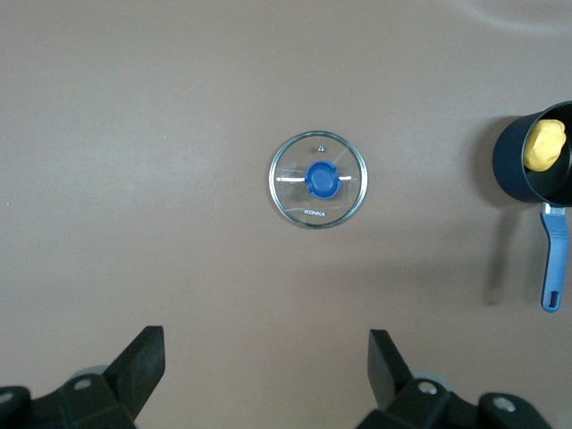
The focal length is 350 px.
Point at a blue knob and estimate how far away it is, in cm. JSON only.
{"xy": [323, 180], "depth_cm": 56.5}
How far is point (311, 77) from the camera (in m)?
0.602
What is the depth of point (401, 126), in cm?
61.8
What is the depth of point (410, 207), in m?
0.630
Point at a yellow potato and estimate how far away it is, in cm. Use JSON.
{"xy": [547, 138], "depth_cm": 57.7}
